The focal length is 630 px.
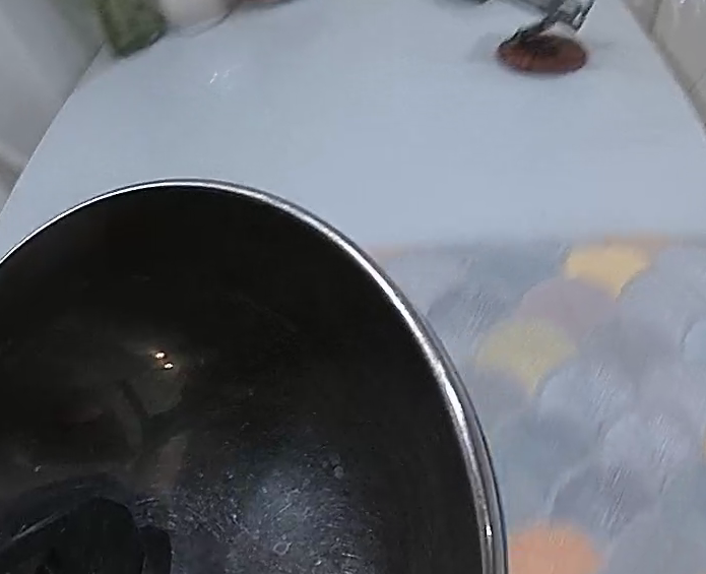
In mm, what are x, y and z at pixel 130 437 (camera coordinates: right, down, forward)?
(-51, 32, 133)

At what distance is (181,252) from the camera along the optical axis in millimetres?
118

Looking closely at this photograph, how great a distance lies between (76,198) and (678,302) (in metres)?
0.593

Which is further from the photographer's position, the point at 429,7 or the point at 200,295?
the point at 429,7

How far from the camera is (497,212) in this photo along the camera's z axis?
1.476 feet

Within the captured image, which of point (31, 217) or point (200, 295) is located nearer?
point (200, 295)

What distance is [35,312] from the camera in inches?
4.64

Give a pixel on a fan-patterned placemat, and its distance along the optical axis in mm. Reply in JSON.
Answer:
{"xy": [646, 483], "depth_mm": 287}

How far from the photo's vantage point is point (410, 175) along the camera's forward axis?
1.649 feet

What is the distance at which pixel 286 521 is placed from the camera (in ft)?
0.405

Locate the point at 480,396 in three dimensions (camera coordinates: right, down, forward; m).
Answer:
(0.072, 0.061, 0.345)

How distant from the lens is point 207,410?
5.22 inches

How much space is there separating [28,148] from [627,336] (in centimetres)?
94.4

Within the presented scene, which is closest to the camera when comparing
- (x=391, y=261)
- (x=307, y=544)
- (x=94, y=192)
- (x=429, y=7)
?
(x=307, y=544)

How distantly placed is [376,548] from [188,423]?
0.051 metres

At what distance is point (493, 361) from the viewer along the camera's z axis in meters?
0.359

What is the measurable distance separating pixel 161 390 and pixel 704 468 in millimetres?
279

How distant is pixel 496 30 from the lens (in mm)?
647
